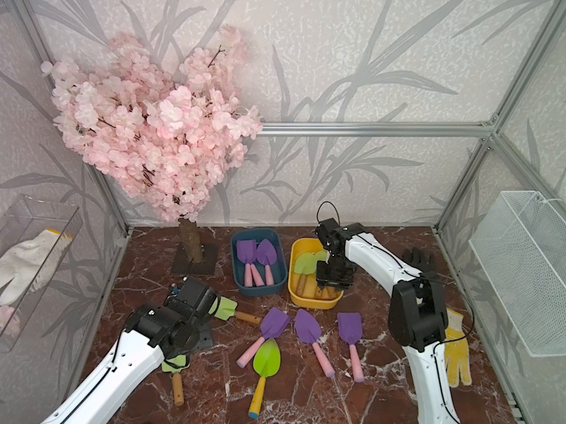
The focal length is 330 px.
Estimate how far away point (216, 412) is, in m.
0.82
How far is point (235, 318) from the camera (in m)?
0.98
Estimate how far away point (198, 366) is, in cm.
90.0
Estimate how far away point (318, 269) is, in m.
0.94
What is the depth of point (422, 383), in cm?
64.0
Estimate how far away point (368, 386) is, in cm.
86.9
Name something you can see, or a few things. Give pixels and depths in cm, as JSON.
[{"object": "purple shovel pink handle", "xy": [246, 250], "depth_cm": 113.4}, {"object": "purple pointed shovel", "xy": [266, 252], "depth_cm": 113.5}, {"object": "purple square shovel", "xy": [249, 260], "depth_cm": 111.6}]
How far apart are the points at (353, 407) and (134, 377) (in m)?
0.58
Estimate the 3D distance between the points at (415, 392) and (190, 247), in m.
0.73
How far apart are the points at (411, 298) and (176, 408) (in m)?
0.62
